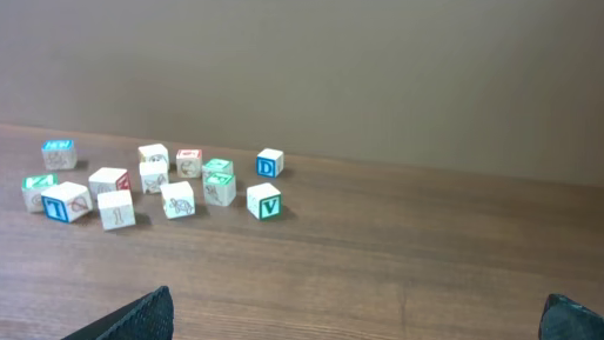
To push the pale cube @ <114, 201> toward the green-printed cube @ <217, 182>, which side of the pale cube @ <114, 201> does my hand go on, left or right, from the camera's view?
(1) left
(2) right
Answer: (1)
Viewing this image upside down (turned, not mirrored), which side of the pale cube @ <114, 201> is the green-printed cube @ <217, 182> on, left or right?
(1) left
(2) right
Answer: (1)
